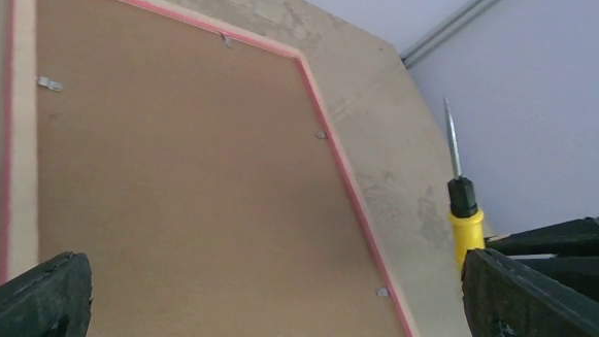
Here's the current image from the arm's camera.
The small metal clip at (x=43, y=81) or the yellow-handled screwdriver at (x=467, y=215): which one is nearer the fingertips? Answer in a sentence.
For the small metal clip at (x=43, y=81) versus the yellow-handled screwdriver at (x=467, y=215), the item nearer the tool tip is the yellow-handled screwdriver.
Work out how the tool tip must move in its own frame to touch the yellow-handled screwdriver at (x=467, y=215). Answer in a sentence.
In the end effector's own frame, reaching the yellow-handled screwdriver at (x=467, y=215) takes a move of 10.5 cm to the right, 6.3 cm down and 10.6 cm forward.
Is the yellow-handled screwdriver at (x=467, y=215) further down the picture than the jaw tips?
No.
